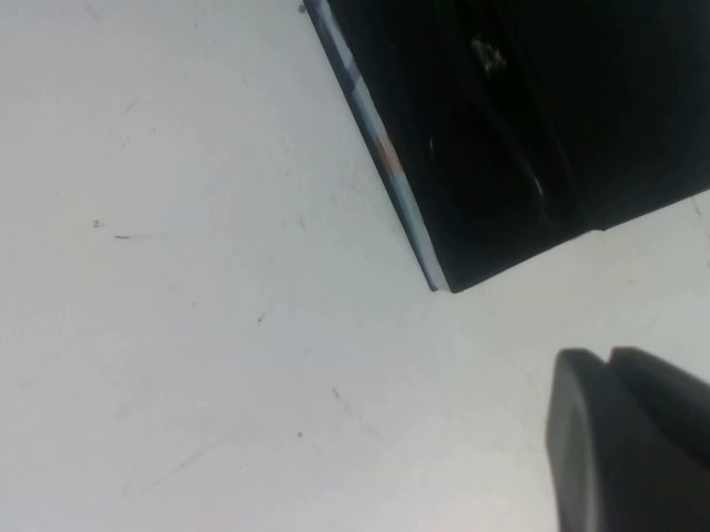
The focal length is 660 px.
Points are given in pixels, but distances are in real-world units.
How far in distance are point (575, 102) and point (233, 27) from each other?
0.144 m

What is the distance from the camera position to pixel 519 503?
1.002 ft

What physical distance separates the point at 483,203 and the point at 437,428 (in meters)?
0.105

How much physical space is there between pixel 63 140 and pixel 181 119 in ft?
0.161

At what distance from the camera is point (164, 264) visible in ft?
0.941

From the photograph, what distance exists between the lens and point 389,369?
29.8 cm

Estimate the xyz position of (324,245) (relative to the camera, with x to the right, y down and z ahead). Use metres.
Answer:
(-0.009, -0.012, 0.293)

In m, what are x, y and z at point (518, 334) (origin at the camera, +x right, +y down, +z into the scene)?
(0.078, 0.027, 0.302)

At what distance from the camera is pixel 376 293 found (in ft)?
0.970

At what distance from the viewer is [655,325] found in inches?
12.09

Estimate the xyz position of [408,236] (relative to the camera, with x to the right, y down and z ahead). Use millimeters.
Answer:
(28, -16, 295)

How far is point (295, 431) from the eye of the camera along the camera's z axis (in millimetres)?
295

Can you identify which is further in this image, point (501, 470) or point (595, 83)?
point (501, 470)

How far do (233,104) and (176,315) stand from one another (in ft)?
0.308

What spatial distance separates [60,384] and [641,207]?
0.808 ft

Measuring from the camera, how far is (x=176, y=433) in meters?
0.290

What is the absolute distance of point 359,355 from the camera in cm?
29.6

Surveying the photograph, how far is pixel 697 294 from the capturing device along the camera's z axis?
308 mm

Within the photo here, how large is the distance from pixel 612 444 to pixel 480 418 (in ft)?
0.731

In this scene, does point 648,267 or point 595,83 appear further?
point 648,267
